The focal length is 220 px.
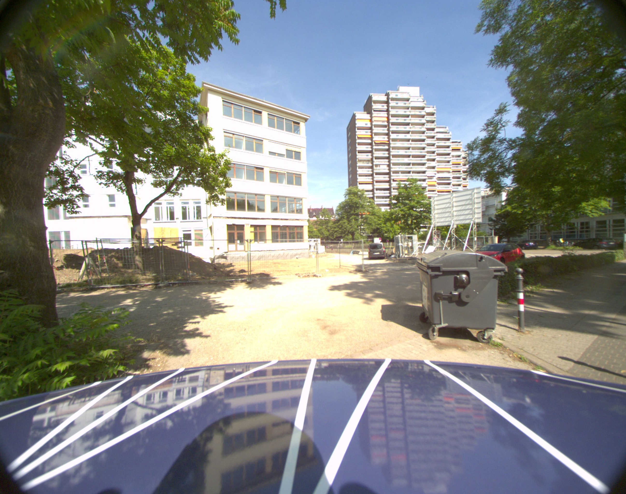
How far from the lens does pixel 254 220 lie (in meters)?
29.4

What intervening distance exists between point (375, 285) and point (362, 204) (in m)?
34.9

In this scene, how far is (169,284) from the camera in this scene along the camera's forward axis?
9668 millimetres

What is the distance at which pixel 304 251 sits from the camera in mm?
33208

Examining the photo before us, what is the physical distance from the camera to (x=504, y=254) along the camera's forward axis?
526 inches

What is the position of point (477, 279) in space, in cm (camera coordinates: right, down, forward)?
(237, 43, 319)

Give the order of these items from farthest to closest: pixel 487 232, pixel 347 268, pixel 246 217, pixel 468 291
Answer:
pixel 487 232, pixel 246 217, pixel 347 268, pixel 468 291

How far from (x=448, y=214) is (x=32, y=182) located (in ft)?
92.9

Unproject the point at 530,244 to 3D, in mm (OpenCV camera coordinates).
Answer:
(31939, -788, 32439)

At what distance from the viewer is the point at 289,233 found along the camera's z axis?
38352 millimetres

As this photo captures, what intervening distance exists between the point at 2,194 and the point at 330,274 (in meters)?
11.6

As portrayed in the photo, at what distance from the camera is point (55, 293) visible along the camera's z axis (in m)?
8.27

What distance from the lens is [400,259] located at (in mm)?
20407

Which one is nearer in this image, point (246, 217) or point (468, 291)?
point (468, 291)

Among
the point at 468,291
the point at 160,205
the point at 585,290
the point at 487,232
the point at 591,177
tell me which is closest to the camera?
the point at 468,291

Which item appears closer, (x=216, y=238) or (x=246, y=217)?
(x=216, y=238)

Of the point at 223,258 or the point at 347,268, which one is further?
the point at 223,258

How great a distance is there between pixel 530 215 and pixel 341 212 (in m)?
27.9

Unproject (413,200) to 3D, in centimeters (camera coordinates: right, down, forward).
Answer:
(1394, -694, 3098)

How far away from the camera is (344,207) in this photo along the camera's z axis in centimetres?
4251

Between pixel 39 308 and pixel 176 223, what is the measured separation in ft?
111

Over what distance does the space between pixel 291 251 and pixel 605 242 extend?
39.4 metres

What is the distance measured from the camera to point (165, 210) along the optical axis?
31533 millimetres
